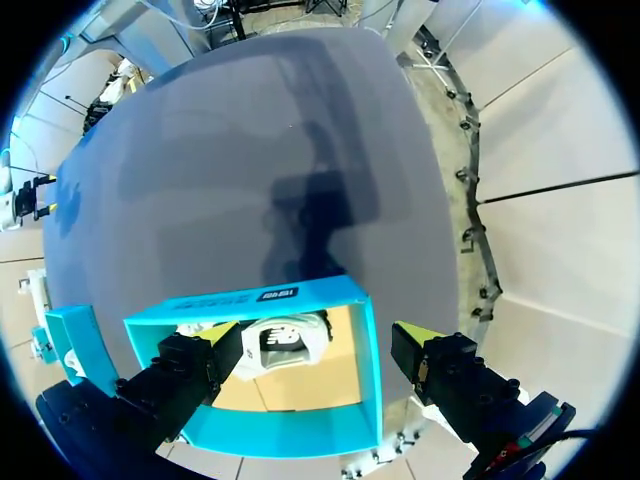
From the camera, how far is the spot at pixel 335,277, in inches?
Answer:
approximately 13.5 inches
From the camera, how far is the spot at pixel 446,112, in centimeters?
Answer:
approximately 114.9 centimeters
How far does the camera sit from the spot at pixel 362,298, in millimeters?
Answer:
approximately 218 millimeters
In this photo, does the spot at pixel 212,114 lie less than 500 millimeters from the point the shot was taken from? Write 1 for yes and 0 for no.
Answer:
1
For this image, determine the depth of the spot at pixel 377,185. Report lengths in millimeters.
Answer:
approximately 361 millimeters
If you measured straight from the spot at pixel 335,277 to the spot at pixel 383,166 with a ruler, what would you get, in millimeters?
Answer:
approximately 220 millimeters
